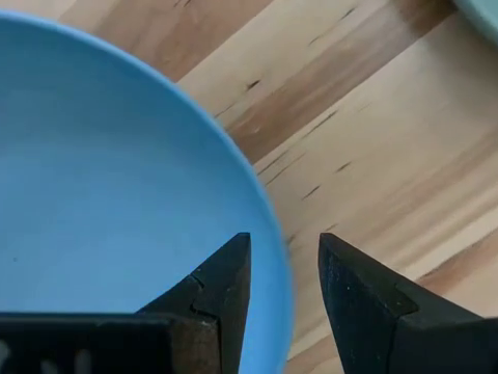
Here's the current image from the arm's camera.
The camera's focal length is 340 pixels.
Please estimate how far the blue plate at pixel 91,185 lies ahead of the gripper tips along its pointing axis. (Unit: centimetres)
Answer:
The blue plate at pixel 91,185 is 3.5 centimetres ahead.
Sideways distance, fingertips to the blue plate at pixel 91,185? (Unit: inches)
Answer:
Looks like 3.1 inches to the left.
